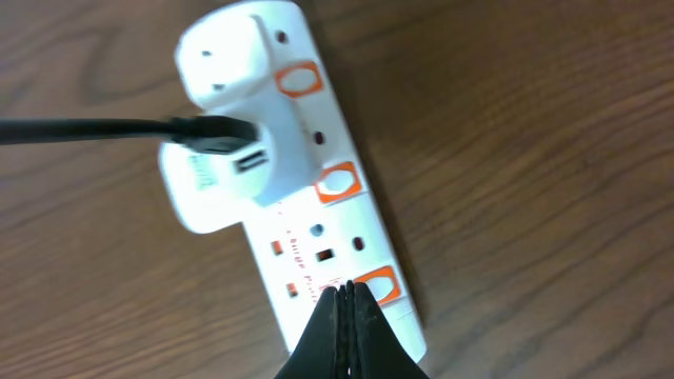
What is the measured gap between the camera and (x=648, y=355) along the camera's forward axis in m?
0.162

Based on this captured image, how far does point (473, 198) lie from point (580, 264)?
0.196ft

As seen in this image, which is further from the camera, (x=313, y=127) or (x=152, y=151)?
(x=152, y=151)

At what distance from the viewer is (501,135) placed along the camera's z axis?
0.570 feet

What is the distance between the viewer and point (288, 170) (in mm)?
140

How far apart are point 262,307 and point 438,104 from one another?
0.498ft

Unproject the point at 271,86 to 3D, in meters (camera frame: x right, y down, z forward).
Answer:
(-0.031, -0.050, 0.171)

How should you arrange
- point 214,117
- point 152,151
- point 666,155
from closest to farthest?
1. point 214,117
2. point 666,155
3. point 152,151

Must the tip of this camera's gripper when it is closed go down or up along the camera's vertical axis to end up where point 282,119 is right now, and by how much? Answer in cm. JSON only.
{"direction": "up", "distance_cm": 6.3}

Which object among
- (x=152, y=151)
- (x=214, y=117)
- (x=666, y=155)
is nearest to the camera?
(x=214, y=117)

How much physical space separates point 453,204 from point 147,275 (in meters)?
0.191

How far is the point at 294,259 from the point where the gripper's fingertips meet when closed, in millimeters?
78

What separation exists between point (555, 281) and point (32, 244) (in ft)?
1.071

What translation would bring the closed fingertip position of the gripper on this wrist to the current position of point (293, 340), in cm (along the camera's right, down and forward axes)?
(-2.0, 4.1, 7.5)

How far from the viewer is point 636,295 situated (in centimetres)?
16.2

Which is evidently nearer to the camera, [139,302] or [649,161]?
[649,161]

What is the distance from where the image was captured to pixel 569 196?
167 millimetres

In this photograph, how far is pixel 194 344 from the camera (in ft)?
0.690

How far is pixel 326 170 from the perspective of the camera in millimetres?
167

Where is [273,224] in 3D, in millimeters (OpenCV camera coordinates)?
(-30, 19, 172)

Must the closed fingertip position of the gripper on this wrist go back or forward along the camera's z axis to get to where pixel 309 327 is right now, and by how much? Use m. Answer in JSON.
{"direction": "back", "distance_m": 0.022}

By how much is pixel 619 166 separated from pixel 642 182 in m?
0.012

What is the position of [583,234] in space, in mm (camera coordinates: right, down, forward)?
(123, 23, 166)

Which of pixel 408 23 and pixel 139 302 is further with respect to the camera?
pixel 139 302

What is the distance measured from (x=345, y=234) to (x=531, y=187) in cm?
9.6

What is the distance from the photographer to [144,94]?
0.215m

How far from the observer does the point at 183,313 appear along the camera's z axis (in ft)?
0.694
